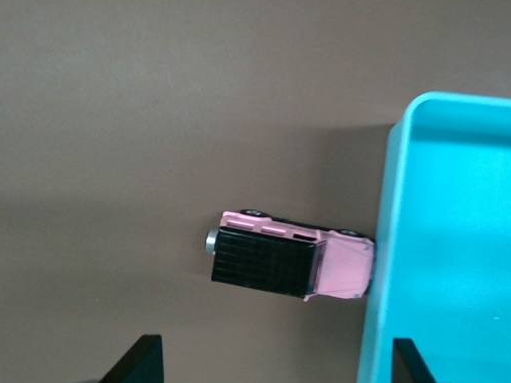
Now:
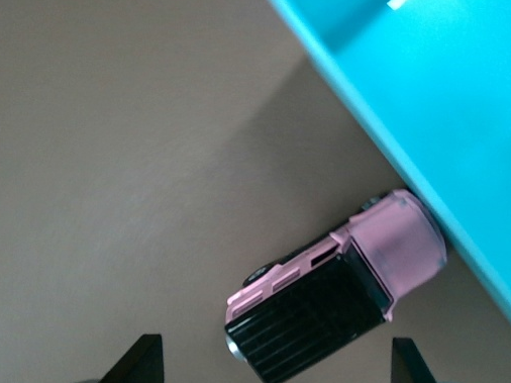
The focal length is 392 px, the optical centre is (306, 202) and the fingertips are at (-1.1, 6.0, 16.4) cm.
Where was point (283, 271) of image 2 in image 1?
[272, 225]
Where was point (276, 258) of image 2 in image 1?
[270, 213]
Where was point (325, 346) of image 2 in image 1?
[263, 283]
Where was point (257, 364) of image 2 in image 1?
[218, 260]
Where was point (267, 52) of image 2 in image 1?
[378, 103]
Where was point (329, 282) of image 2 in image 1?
[296, 253]
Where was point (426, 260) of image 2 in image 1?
[350, 288]
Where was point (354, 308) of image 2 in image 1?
[295, 278]
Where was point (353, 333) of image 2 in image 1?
[283, 290]
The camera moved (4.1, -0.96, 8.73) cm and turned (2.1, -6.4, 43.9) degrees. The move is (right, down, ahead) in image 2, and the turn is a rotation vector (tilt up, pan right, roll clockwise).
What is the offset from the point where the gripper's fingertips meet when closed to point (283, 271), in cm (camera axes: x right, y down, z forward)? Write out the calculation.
Same point in image 1: (272, 225)
Lens distortion: small
Corrected for the turn = (272, 225) rotated by (-2.1, 6.4, -43.9) degrees = (342, 239)
Parallax in x = 342 − 283 = 59 px
Pixels from centre = 342 − 306 = 36 px
Depth = (focal length × move right − pixels from centre × move ahead) / parallax = (392 × 4.1 − 36 × 8.73) / 59 = (1607.2 − 314.28) / 59 = 1292.92 / 59 = 21.9 cm
Right of the camera = (x − centre x) × depth / focal length = (283 − 306) × 21.9 / 392 = -1.3 cm
Down from the camera = (y − centre y) × depth / focal length = (271 − 202) × 21.9 / 392 = 3.9 cm
Offset = (right, down, depth) − fingertips = (-1.3, 3.9, 21.9) − (-1.1, 6.0, 16.4) = (-0.2, -2.1, 5.5) cm
Between the fingers? no
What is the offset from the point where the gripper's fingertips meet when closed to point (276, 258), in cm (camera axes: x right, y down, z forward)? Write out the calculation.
Same point in image 1: (270, 213)
Lens distortion: small
Corrected for the turn = (270, 213) rotated by (-2.1, 6.4, -43.9) degrees = (333, 232)
Parallax in x = 333 − 276 = 57 px
Pixels from centre = 333 − 306 = 27 px
Depth = (focal length × move right − pixels from centre × move ahead) / parallax = (392 × 4.1 − 27 × 8.73) / 57 = (1607.2 − 235.71) / 57 = 1371.49 / 57 = 24.1 cm
Right of the camera = (x − centre x) × depth / focal length = (276 − 306) × 24.1 / 392 = -1.8 cm
Down from the camera = (y − centre y) × depth / focal length = (258 − 202) × 24.1 / 392 = 3.4 cm
Offset = (right, down, depth) − fingertips = (-1.8, 3.4, 24.1) − (-1.1, 6.0, 16.4) = (-0.7, -2.6, 7.7) cm
Between the fingers? no
